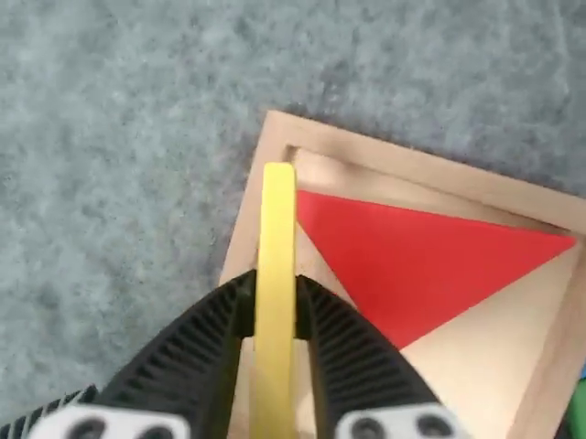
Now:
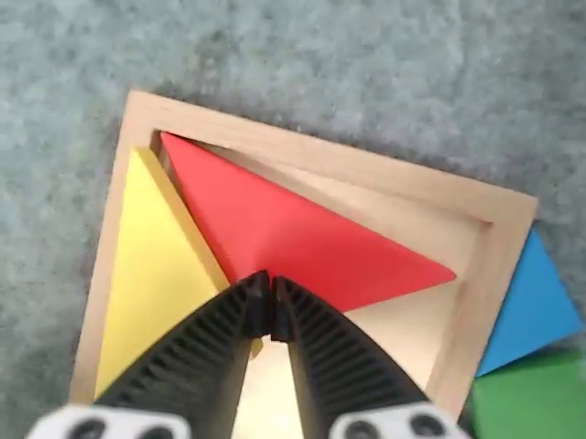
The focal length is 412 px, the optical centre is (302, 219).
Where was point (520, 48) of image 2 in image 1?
out of view
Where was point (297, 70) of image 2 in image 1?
[411, 96]
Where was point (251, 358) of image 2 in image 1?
hidden
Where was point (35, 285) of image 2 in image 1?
[160, 281]
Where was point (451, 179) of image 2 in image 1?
[559, 196]
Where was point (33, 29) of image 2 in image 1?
[177, 56]
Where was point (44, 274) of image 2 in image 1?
[170, 271]
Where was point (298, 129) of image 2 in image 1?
[411, 147]
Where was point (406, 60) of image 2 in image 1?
[514, 89]
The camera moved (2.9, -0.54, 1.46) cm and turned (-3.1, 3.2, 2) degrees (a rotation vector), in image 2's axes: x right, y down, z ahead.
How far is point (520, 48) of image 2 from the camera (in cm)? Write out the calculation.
Same point in image 1: out of view, so can't triangulate
Depth ≈ 11.8 cm
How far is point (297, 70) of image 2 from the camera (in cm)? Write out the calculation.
Same point in image 1: (411, 96)
Lens distortion: small
With the camera's turn undone = (411, 96) rotated by (3.1, -3.2, -2) degrees = (384, 70)
Shift in x = 384 − 297 = 87 px
Pixels from centre = 384 − 302 = 82 px
Depth = (focal length × move right − pixels from centre × move ahead) ÷ shift = (412 × 2.9 − 82 × 1.46) ÷ 87 = (1194.8 − 119.72) ÷ 87 = 1075.08 ÷ 87 = 12.4 cm
